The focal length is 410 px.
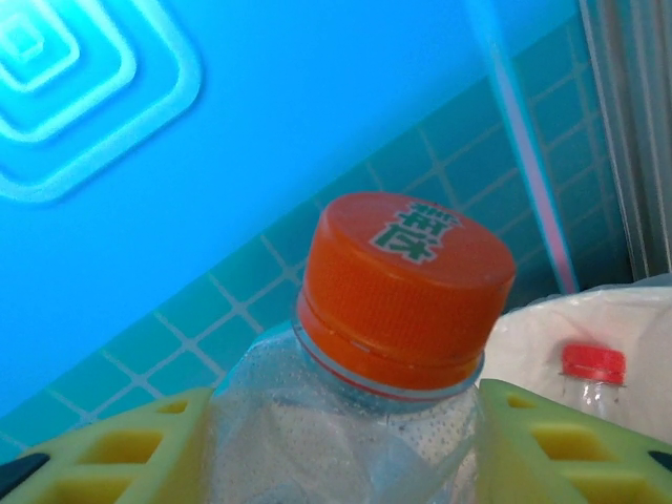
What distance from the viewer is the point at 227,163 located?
0.707 feet

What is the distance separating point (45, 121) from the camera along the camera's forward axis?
184mm

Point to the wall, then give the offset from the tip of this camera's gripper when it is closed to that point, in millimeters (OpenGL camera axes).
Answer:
[210,316], offset (-78, -2, -153)

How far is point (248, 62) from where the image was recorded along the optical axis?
20.0cm

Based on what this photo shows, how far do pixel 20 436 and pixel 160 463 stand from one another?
0.815 ft

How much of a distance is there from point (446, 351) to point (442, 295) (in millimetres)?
11

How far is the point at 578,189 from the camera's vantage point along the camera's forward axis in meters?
0.29

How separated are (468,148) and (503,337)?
0.383 feet

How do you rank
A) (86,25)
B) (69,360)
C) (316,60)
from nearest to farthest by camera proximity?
(86,25) → (316,60) → (69,360)

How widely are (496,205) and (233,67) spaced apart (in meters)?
0.19

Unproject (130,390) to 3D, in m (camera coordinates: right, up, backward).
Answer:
(-0.126, -0.082, -0.248)

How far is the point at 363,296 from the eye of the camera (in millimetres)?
66

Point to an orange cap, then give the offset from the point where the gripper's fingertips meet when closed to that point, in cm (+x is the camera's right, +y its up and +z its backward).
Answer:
[404,289], offset (0.9, 3.0, 3.0)

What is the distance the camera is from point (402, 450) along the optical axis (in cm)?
6.9

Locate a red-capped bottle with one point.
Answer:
(594, 368)

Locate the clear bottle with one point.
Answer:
(315, 431)

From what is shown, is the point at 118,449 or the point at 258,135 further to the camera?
the point at 258,135

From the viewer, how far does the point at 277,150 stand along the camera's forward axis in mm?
221

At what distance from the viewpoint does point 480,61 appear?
0.24 metres

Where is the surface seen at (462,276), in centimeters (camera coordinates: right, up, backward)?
(2.0, -0.3, -6.5)

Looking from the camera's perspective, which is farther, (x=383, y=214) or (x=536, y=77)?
(x=536, y=77)
